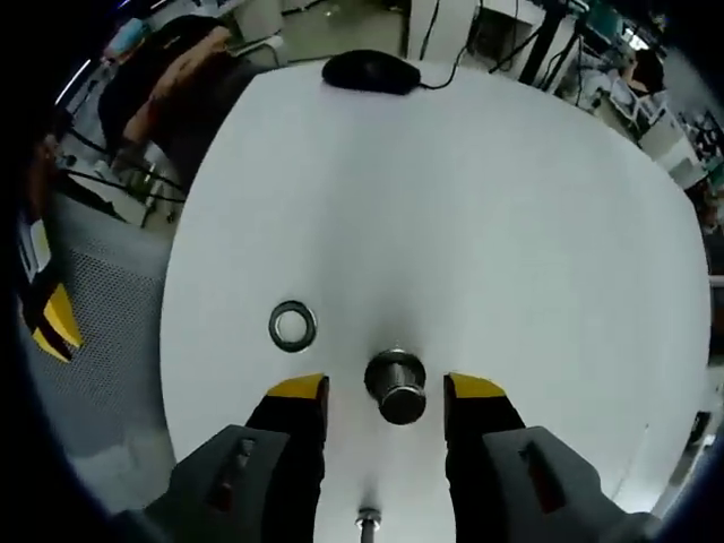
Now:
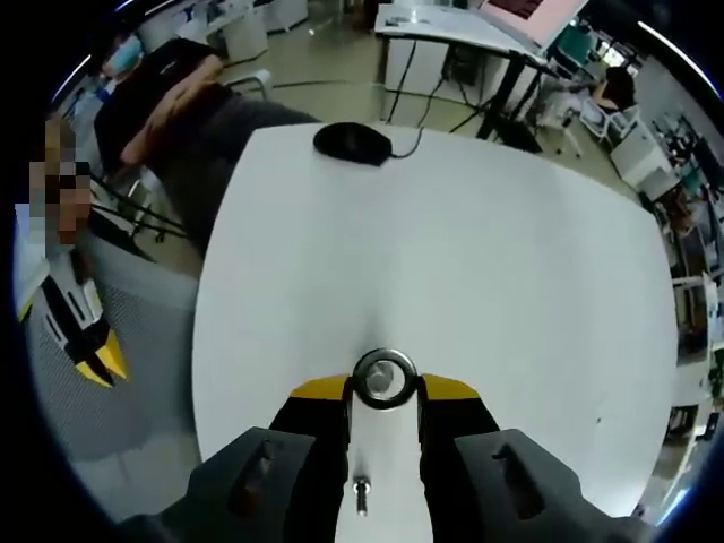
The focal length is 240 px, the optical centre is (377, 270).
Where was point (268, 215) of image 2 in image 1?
[261, 153]
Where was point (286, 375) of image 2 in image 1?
[269, 367]
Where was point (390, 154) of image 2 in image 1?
[419, 83]
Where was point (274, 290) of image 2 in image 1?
[258, 245]
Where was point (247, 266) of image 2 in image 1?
[228, 216]
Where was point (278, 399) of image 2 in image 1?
[258, 401]
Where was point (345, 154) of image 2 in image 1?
[364, 83]
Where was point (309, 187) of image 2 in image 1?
[315, 119]
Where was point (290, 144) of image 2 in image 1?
[297, 81]
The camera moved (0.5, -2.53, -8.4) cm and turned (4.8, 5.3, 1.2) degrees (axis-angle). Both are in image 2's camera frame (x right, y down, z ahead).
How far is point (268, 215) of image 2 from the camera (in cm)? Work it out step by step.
Match in image 1: (261, 153)
Lens distortion: too large to triangulate
Depth ≈ 27.4 cm
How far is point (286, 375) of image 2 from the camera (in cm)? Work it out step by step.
Match in image 1: (269, 367)
Lens distortion: too large to triangulate
Depth ≈ 21.9 cm
